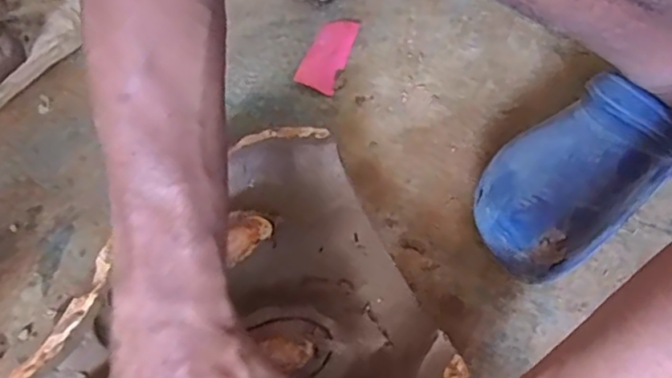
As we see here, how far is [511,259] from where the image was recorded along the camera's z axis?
42.8cm

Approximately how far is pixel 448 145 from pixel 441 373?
0.24 metres

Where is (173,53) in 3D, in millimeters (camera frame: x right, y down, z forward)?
(-83, -71, 311)

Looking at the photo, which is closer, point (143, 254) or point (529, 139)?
point (143, 254)

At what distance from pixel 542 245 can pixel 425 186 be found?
130mm

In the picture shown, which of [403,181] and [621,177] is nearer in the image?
[621,177]

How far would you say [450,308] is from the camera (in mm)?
438

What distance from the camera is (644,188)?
17.03 inches

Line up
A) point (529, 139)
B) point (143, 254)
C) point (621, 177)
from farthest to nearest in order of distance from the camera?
point (529, 139) → point (621, 177) → point (143, 254)

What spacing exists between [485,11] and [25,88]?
504 mm

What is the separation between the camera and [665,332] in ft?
0.89

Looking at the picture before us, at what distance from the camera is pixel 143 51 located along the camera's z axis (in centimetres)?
30.5

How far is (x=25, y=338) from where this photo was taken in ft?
1.59

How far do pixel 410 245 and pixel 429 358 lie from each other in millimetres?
138

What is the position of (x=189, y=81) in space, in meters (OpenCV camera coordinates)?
(-0.075, -0.057, 0.316)

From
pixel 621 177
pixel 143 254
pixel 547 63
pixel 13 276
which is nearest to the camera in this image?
pixel 143 254

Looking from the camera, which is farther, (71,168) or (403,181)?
(71,168)

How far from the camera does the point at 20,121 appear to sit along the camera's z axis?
0.64 m

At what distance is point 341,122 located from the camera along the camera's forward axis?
1.897 feet

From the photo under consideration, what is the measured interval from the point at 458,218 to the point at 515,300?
0.09 meters

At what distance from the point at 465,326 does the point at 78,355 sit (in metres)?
0.26

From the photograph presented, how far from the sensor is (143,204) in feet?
1.00

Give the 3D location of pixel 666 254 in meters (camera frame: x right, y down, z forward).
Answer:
(0.175, 0.035, 0.298)
